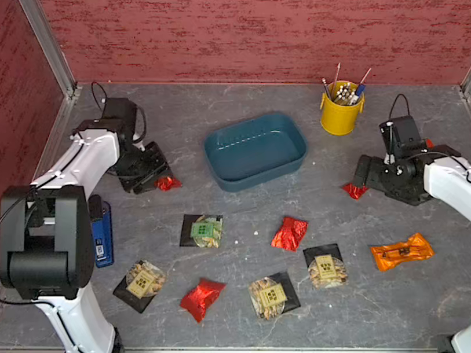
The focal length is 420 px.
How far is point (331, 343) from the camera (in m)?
0.803
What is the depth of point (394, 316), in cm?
83.9
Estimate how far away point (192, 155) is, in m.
1.081
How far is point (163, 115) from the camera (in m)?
1.169
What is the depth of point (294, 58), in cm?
119.8
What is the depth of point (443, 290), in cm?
87.3
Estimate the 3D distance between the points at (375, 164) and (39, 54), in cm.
90.7
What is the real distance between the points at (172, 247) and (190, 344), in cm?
20.3
